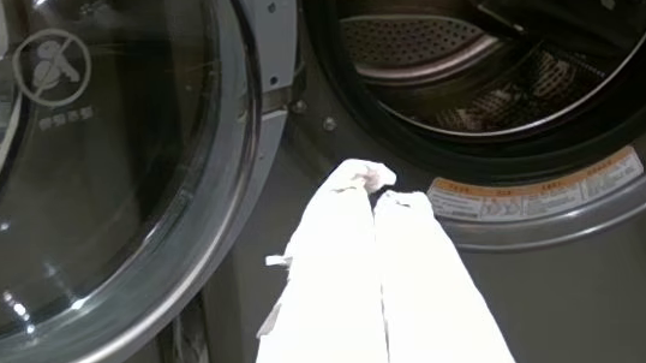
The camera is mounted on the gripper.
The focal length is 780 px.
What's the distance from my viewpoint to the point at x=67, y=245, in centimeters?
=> The depth is 78.2 cm.
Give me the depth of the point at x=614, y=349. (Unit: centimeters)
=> It's about 95.2 cm away.
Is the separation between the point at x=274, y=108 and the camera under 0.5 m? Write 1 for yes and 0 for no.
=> 0
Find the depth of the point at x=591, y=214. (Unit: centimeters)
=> 85.9 cm or so.
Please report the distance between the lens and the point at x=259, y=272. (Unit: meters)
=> 0.819 m from the camera.
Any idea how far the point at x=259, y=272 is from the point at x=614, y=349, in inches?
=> ~18.0 in
